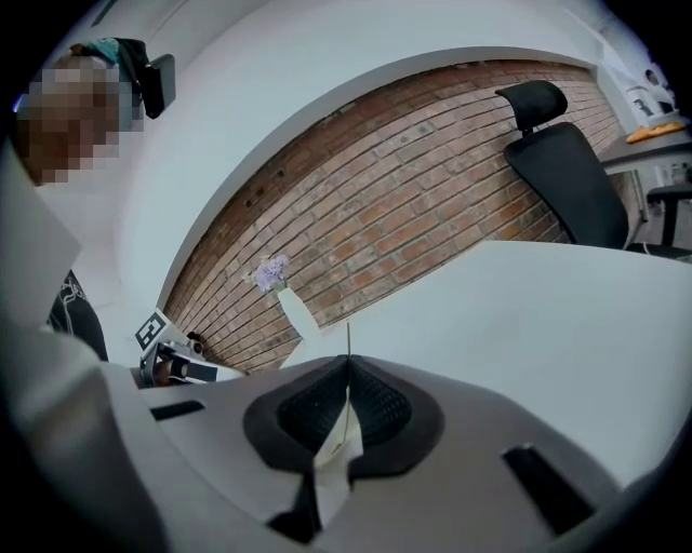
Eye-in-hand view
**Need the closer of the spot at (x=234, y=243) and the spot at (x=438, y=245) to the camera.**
The spot at (x=438, y=245), I think.

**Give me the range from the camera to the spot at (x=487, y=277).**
About 31.1 centimetres.

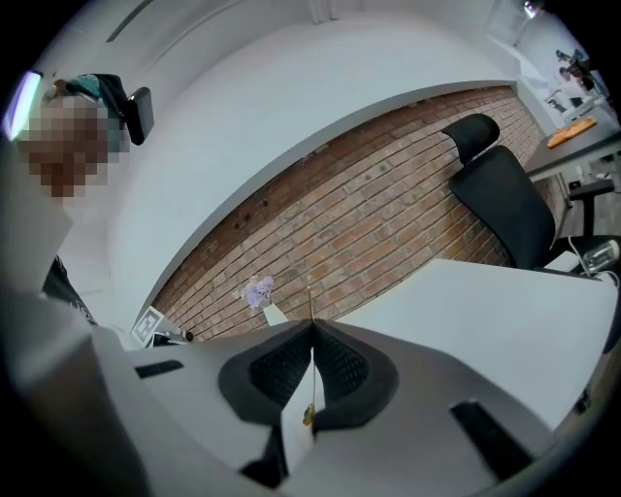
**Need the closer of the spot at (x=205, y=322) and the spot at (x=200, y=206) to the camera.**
The spot at (x=200, y=206), I think.

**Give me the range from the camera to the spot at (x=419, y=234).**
About 55.5 centimetres.

